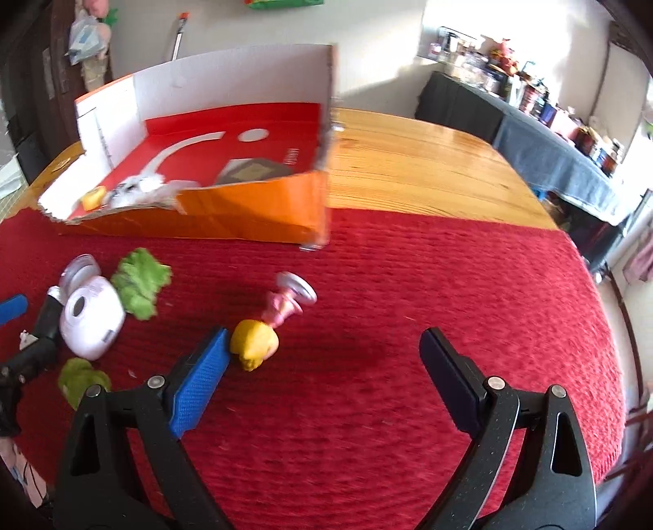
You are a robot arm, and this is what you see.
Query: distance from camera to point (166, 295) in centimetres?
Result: The distance from the camera to point (166, 295) comes out to 14.2 centimeters.
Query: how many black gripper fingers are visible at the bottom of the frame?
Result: two
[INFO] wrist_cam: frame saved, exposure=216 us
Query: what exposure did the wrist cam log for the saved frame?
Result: The logged exposure was 216 us.
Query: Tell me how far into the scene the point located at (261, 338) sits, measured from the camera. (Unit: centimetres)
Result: The point located at (261, 338) lies at roughly 11.3 centimeters from the camera.
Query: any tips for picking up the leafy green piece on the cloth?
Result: grip gently, it may be soft
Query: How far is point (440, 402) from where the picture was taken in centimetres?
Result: The distance between the lens and point (440, 402) is 11.3 centimeters.
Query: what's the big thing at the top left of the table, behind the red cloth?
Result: It's an open cardboard box, orange and white outside with a red interior.
